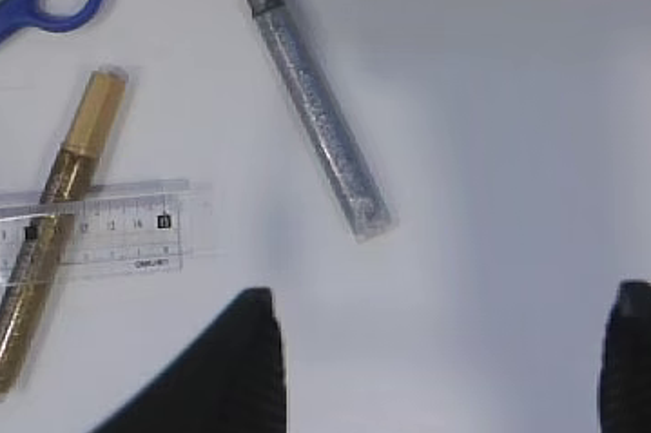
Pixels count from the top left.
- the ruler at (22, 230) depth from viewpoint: 34.0 centimetres
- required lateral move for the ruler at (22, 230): Left
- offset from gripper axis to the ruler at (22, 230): Left 15.5 centimetres, down 10.5 centimetres
